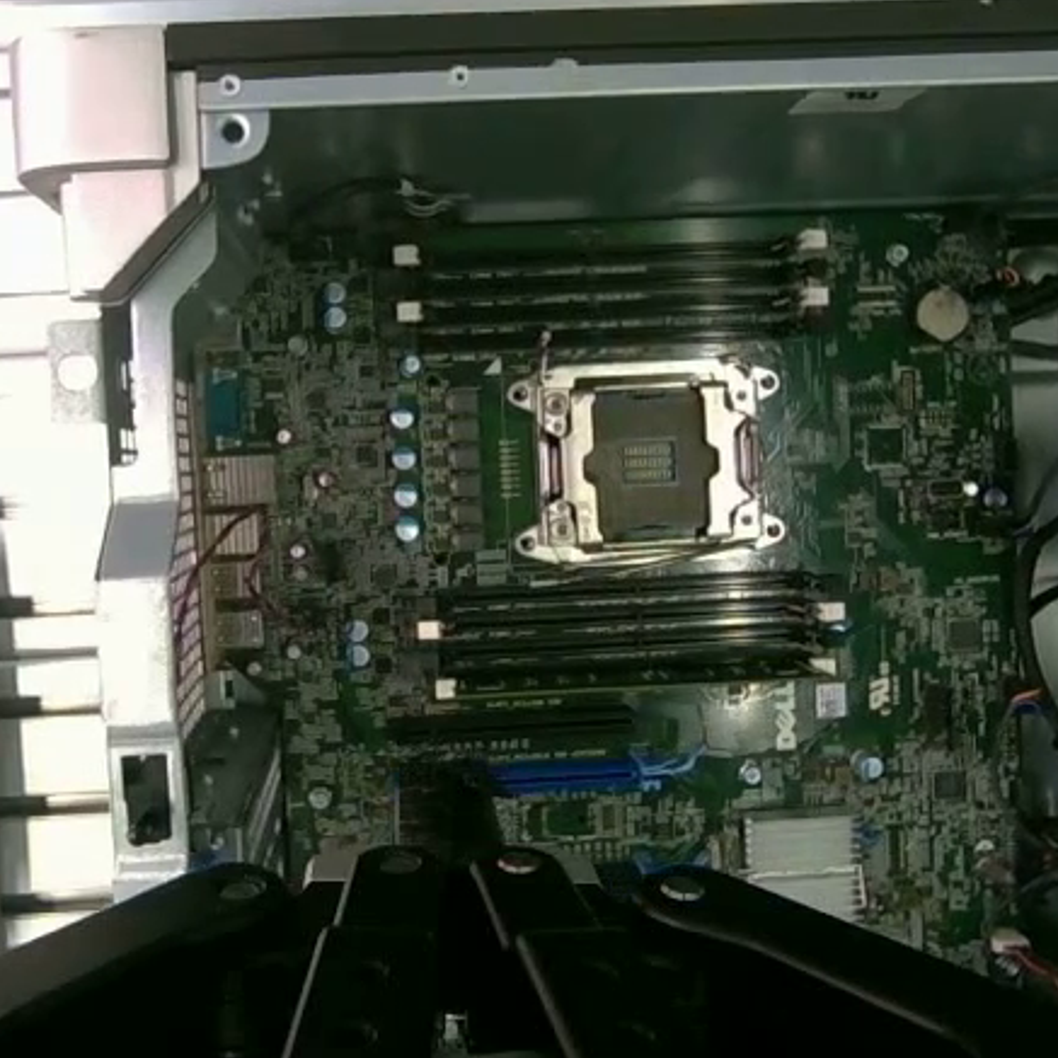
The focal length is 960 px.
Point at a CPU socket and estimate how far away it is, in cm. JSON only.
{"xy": [650, 444], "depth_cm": 35.6}
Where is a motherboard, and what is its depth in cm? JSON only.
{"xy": [618, 521], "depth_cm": 35.7}
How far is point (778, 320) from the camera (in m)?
0.355
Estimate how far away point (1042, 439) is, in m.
0.366
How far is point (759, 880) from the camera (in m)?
0.360
